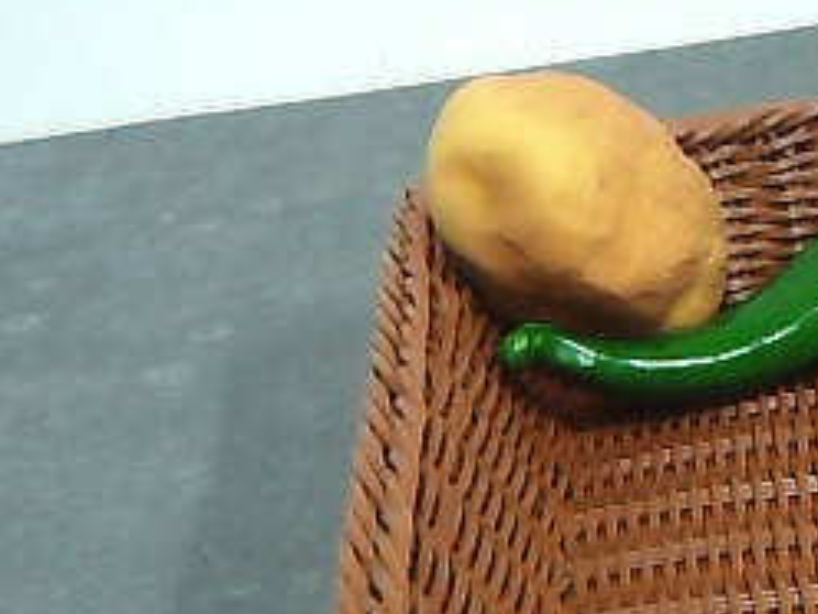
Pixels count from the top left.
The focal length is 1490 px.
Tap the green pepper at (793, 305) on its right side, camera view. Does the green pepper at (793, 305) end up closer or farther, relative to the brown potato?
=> Closer
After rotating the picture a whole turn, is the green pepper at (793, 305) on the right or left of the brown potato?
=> Right
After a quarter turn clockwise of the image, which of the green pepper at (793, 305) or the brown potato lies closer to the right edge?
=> The brown potato
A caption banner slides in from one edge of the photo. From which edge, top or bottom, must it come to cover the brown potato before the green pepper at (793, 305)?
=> Top
